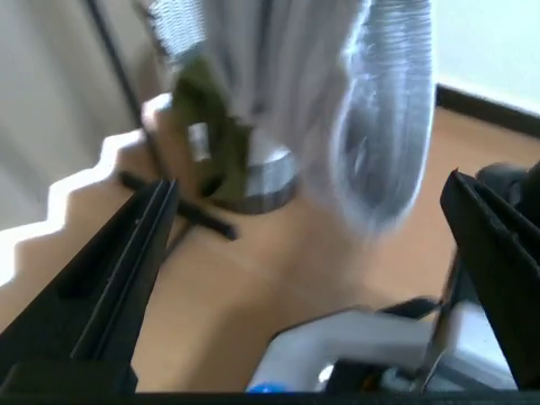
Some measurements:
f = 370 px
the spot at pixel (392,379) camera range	60.6 cm
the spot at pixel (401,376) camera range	60.0 cm
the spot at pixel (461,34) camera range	103.9 cm
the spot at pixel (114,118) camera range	103.1 cm
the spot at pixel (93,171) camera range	102.9 cm
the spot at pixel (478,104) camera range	114.7 cm
